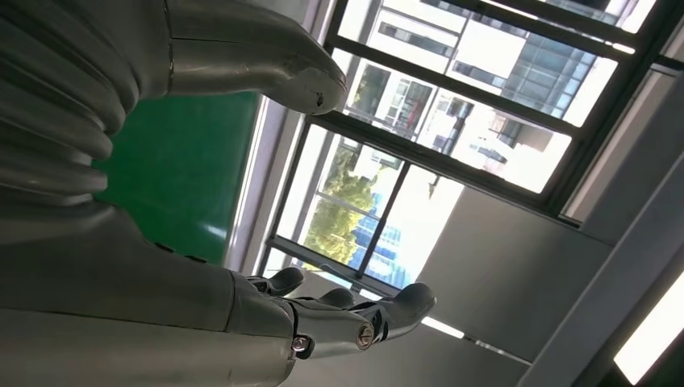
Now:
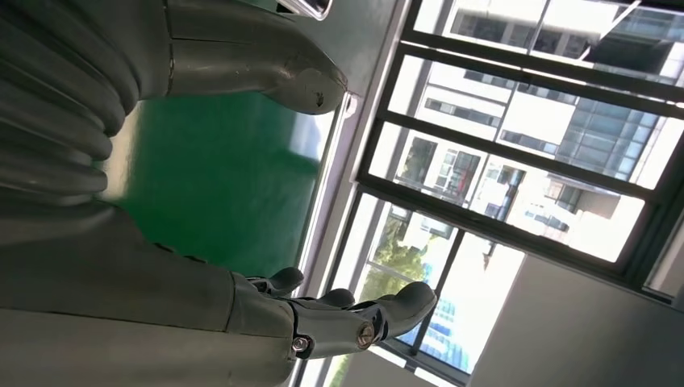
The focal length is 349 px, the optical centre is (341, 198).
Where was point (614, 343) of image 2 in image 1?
[530, 261]
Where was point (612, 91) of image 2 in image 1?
[560, 28]
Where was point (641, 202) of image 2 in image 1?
[569, 139]
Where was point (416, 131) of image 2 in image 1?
[368, 60]
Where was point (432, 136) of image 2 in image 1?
[384, 66]
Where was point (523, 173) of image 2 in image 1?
[471, 106]
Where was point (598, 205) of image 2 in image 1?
[535, 138]
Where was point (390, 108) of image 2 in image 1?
[341, 33]
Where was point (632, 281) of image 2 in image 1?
[552, 210]
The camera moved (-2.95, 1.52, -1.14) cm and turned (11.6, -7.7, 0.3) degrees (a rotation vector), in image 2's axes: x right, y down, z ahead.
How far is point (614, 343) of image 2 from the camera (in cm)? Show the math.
Same point in image 1: (530, 261)
Lens distortion: small
Corrected for the turn = (530, 261) rotated by (-11.6, 7.7, -0.3) degrees = (612, 346)
Shift in y = 346 − 343 = 3 px, too small to triangulate
Estimated depth ≈ 262.9 cm
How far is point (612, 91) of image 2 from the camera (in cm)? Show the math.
Same point in image 1: (560, 28)
Lens distortion: small
Corrected for the turn = (560, 28) rotated by (-11.6, 7.7, -0.3) degrees = (610, 96)
Shift in y = 96 − 91 = 5 px, too small to triangulate
Estimated depth ≈ 285.4 cm
